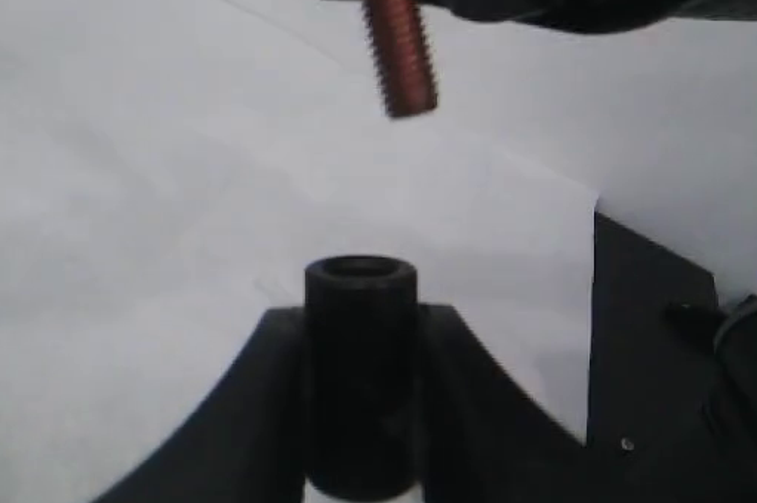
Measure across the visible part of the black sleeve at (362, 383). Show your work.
Physical span ≈ 3.7 cm
Edges: (362, 255), (362, 502)
Span in the image = 502 − 255 = 247 px
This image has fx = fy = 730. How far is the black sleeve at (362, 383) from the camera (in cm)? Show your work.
Distance = focal length × physical span / span in the image = 730 × 3.7 / 247 = 10.9 cm
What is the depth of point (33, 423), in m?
0.35
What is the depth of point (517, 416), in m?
0.08
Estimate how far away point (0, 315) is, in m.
0.38
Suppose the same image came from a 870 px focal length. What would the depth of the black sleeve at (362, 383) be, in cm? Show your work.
Distance = focal length × physical span / span in the image = 870 × 3.7 / 247 = 13.0 cm
